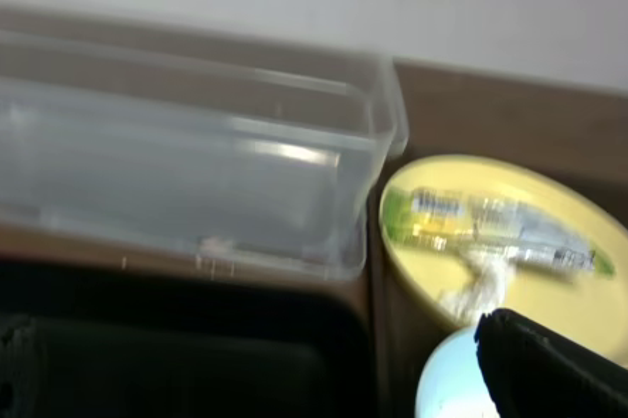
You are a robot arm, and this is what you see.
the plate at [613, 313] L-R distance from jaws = 22.6 cm to the right
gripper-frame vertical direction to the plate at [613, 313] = down
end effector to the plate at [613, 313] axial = 15.2 cm
